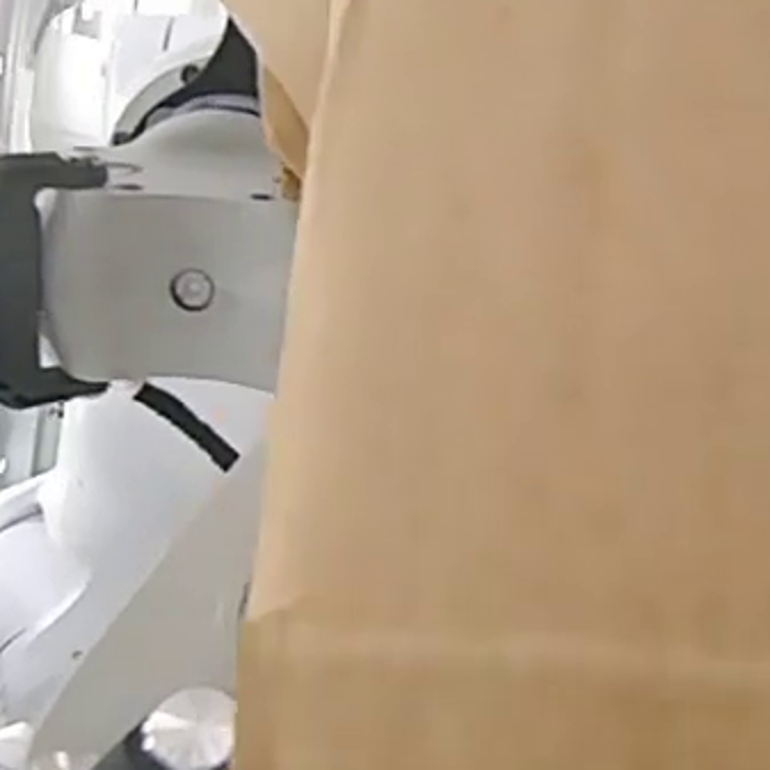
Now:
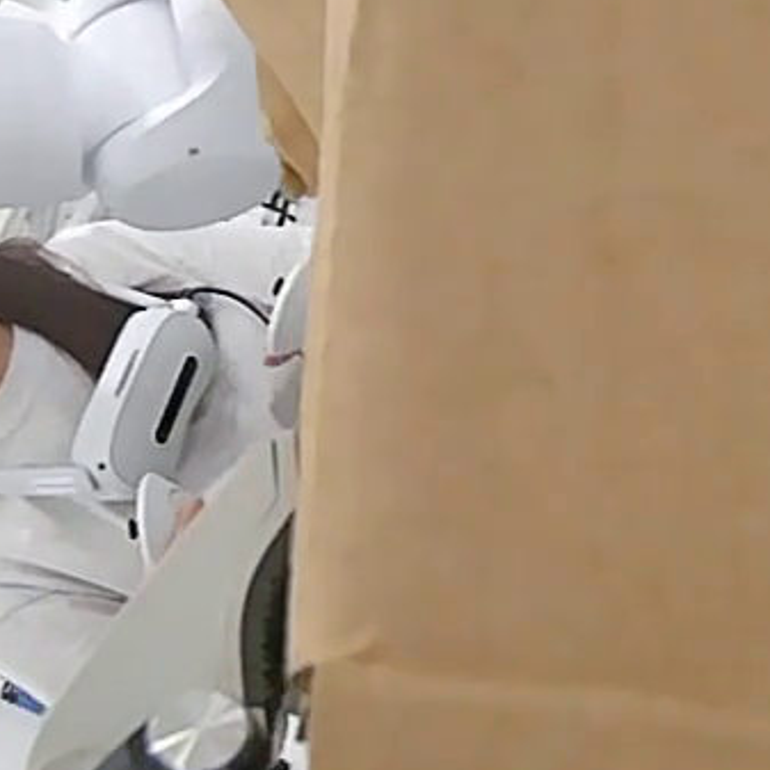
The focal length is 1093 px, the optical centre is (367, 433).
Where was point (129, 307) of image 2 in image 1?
out of view
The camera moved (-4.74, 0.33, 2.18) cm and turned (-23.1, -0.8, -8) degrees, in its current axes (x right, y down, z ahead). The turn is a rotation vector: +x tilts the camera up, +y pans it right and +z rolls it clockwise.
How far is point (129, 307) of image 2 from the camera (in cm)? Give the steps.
In image 1: out of view, so can't triangulate
Estimated depth ≈ 85.1 cm
